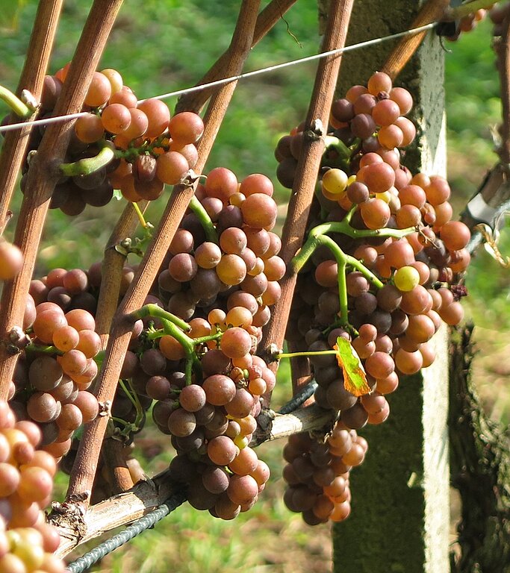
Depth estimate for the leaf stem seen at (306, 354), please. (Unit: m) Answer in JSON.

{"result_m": 0.544}

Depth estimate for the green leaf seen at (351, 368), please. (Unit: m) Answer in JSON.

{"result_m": 0.545}

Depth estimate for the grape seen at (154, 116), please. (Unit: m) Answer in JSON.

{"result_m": 0.466}

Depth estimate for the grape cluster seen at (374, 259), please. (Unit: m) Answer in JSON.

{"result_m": 0.574}

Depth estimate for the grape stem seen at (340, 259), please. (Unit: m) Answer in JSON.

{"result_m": 0.556}

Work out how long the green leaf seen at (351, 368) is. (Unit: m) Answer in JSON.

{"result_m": 0.027}

